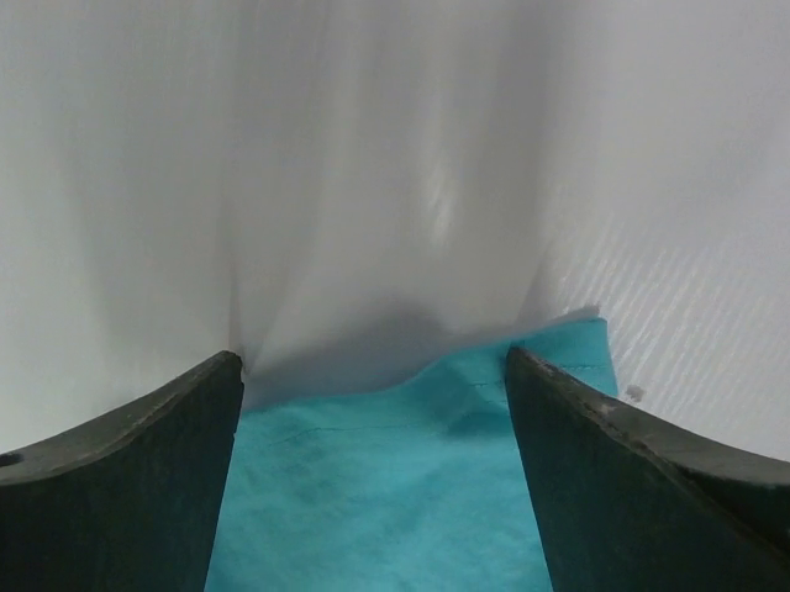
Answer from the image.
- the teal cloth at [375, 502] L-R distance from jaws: Right 1 mm.
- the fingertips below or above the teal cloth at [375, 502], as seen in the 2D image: Above.
